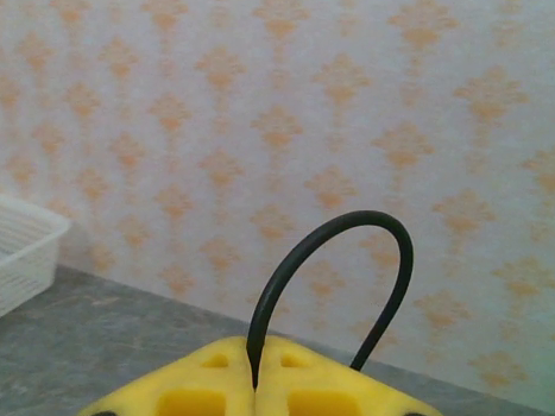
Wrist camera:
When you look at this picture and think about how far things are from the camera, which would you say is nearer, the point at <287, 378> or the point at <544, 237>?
The point at <287, 378> is nearer the lens.
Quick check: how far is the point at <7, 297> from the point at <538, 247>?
My estimate is 65.5 cm.
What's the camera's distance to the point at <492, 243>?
Close to 49.4 cm.
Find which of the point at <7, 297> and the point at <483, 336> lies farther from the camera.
The point at <7, 297> is deeper.
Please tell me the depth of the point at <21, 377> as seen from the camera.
Approximately 54.7 cm.
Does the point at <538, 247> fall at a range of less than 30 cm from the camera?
no
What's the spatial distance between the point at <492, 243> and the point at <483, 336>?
Around 11.9 cm.
